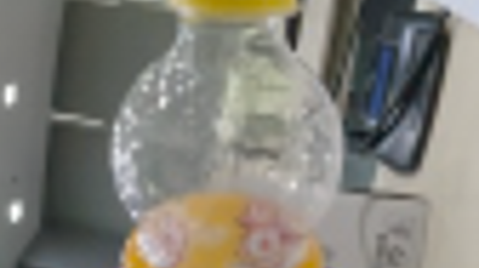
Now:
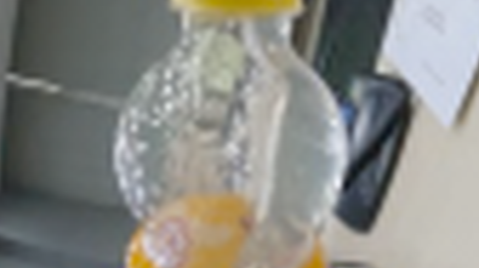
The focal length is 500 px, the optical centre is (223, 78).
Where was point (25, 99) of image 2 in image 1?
[68, 135]
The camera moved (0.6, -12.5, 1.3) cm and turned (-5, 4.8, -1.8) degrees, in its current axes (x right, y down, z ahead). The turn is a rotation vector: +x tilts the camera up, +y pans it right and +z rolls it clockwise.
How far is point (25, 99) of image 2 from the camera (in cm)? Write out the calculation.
Same point in image 1: (68, 135)
Lens distortion: too large to triangulate
Estimated depth ≈ 531.9 cm
